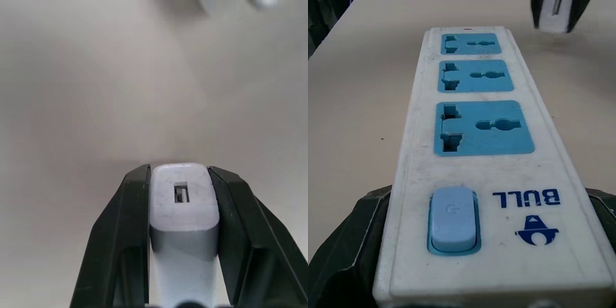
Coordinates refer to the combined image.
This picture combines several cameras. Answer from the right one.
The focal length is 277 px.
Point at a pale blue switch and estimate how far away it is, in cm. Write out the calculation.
Pixel: (453, 218)
Opposite edges: (453, 186), (453, 255)
Apparent size = 255 − 186 = 69 px
Physical size ≈ 1.7 cm
Distance from the camera = focal length × physical size / apparent size = 277 × 1.7 / 69 = 6.8 cm
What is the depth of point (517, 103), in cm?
10.7
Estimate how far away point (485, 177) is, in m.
0.08
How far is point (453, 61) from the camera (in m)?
0.14
